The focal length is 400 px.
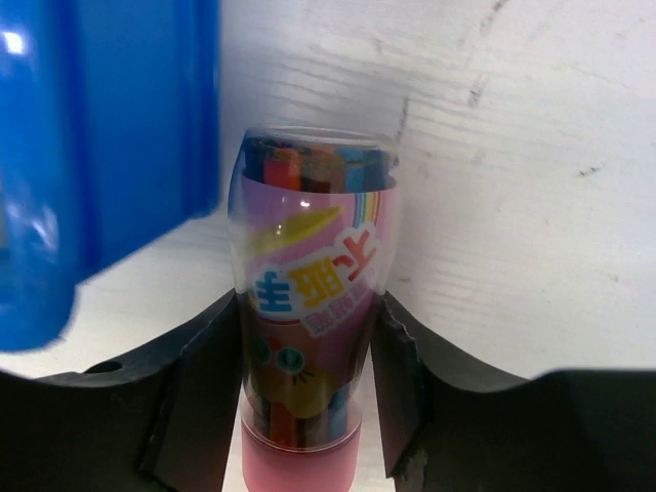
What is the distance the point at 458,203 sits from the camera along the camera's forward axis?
5.37 inches

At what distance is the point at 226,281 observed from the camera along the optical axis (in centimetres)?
15.2

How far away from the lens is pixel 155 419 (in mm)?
66

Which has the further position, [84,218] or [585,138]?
[585,138]

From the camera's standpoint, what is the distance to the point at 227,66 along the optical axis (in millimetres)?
128

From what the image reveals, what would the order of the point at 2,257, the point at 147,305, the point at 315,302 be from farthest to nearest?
the point at 147,305 > the point at 315,302 > the point at 2,257

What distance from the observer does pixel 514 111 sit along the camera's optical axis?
12.7cm

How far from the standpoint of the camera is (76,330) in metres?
0.164

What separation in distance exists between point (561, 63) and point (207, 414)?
14.1 centimetres

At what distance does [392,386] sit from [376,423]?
0.075 meters

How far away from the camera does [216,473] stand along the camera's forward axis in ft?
0.335

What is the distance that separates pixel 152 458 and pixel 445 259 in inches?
4.29

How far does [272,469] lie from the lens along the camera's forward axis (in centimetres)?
12.9

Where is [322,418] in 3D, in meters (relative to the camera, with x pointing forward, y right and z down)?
(0.124, -0.002, 0.051)

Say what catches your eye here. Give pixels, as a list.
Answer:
- blue compartment tray (123, 133)

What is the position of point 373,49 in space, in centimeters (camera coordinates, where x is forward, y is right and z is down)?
(12.4, 1.4, -6.3)

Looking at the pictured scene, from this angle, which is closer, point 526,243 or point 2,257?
point 2,257

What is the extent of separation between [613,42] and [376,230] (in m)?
0.092
